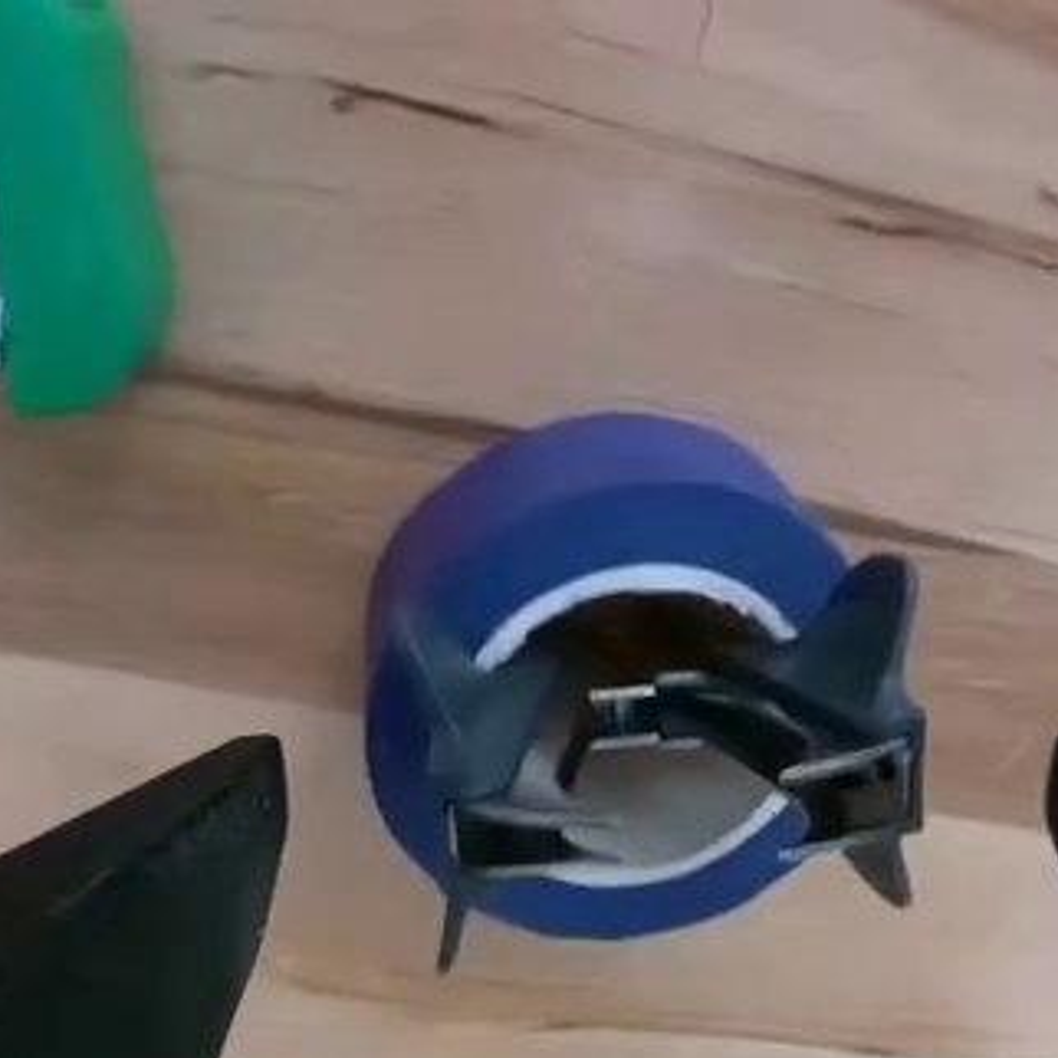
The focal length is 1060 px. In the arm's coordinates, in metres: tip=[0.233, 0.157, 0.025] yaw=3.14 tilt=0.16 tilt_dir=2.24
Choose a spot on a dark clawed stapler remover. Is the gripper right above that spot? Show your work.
Dark clawed stapler remover: at (842, 658)
Spot straight below the gripper: (687, 752)
Offset right in the image: about 0.015 m
Offset up in the image: about 0.011 m
Image right, in the arm's axes = (cos(yaw), sin(yaw)) = (cos(3.14), sin(3.14)) = (-1.000, 0.002)
Image up, in the arm's axes = (-sin(yaw), cos(yaw)) = (-0.002, -1.000)
Move = offset right * image right + offset up * image up = 0.015 * (-1.000, 0.002) + 0.011 * (-0.002, -1.000) = (-0.015, -0.011) m
New position = tip + move = (0.233, 0.157) + (-0.015, -0.011) = (0.218, 0.146) m
Distance to move = sqrt((-0.015)^2 + (-0.011)^2) = 0.019 m
Lined up (within 0.02 m)? 0.019 < 0.02, so yes
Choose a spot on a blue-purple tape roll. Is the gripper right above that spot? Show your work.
Blue-purple tape roll: at (616, 501)
Spot straight below the gripper: (687, 752)
Offset right in the image: about -0.007 m
Offset up in the image: about 0.024 m
Image right, in the arm's axes = (cos(yaw), sin(yaw)) = (cos(3.14), sin(3.14)) = (-1.000, 0.002)
Image up, in the arm's axes = (-sin(yaw), cos(yaw)) = (-0.002, -1.000)
Move = offset right * image right + offset up * image up = -0.007 * (-1.000, 0.002) + 0.024 * (-0.002, -1.000) = (0.007, -0.024) m
New position = tip + move = (0.233, 0.157) + (0.007, -0.024) = (0.240, 0.133) m
Distance to move = sqrt(0.007^2 + (-0.024)^2) = 0.025 m
Lined up (within 0.02 m)? 0.025 >= 0.02, so no
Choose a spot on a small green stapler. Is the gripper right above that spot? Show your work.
Small green stapler: at (11, 198)
Spot straight below the gripper: (687, 752)
Offset right in the image: about -0.062 m
Offset up in the image: about 0.054 m
Image right, in the arm's axes = (cos(yaw), sin(yaw)) = (cos(3.14), sin(3.14)) = (-1.000, 0.002)
Image up, in the arm's axes = (-sin(yaw), cos(yaw)) = (-0.002, -1.000)
Move = offset right * image right + offset up * image up = -0.062 * (-1.000, 0.002) + 0.054 * (-0.002, -1.000) = (0.062, -0.054) m
New position = tip + move = (0.233, 0.157) + (0.062, -0.054) = (0.295, 0.103) m
Distance to move = sqrt(0.062^2 + (-0.054)^2) = 0.082 m
Lined up (within 0.02 m)? 0.082 >= 0.02, so no
